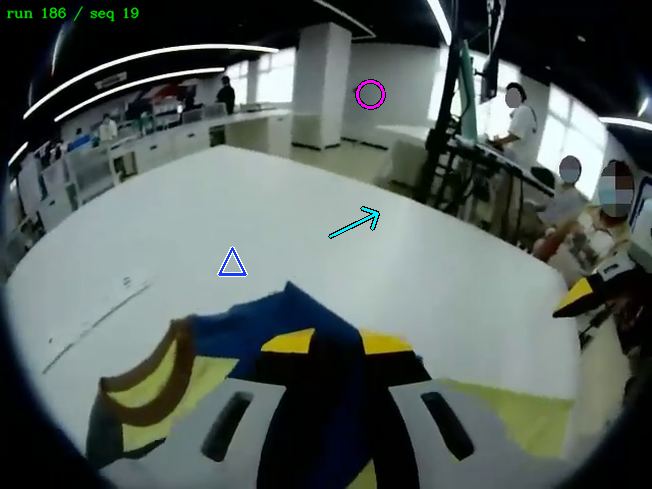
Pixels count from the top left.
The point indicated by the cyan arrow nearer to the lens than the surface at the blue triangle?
No.

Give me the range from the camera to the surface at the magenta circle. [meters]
3.87 m.

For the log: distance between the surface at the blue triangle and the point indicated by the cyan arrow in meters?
0.25 m.

